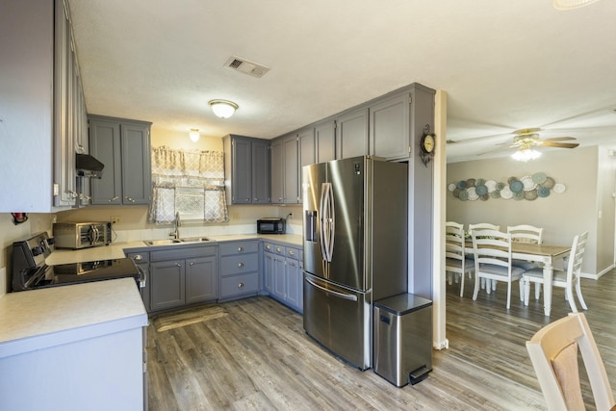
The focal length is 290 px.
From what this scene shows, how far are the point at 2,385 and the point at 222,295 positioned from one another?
2.90 m

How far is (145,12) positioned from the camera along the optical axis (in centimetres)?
154

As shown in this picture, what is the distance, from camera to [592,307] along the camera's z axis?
3770 millimetres

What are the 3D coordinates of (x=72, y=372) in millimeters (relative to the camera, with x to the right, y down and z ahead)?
(-938, 663, 1161)

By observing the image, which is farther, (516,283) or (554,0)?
(516,283)

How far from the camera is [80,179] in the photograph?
206 cm

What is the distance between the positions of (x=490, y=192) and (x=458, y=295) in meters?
3.01

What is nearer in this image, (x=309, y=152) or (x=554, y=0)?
(x=554, y=0)

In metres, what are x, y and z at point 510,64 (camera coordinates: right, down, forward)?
(1.47, -1.03, 2.12)

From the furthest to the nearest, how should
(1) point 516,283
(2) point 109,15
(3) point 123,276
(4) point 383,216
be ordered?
(1) point 516,283 > (4) point 383,216 > (3) point 123,276 > (2) point 109,15

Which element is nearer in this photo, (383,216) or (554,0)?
(554,0)

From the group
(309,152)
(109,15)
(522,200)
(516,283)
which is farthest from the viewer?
(522,200)

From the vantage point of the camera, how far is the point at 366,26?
5.47ft

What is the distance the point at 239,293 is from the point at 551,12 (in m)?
4.00

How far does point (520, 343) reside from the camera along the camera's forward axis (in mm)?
2809

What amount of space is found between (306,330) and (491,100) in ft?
9.61

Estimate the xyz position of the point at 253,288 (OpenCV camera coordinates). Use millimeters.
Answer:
(-769, 1171, 4121)

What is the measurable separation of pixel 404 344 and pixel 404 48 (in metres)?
2.07

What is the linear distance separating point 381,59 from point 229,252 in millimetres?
2962

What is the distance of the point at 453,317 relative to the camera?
343 cm

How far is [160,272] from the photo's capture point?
11.2ft

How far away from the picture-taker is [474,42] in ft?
6.00

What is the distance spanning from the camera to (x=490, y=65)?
2143mm
